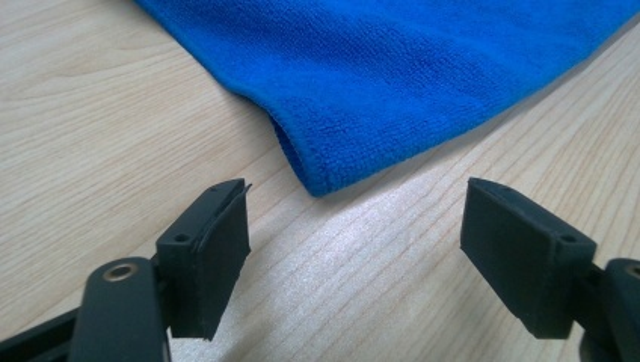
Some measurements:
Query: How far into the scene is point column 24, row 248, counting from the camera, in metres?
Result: 0.114 m
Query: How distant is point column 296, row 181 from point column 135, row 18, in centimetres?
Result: 13.9 cm
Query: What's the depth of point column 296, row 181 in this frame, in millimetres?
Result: 129 mm
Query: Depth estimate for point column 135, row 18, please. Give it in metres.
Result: 0.179 m
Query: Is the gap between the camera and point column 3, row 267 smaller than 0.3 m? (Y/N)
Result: Y
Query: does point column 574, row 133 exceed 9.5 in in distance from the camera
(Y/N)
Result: N
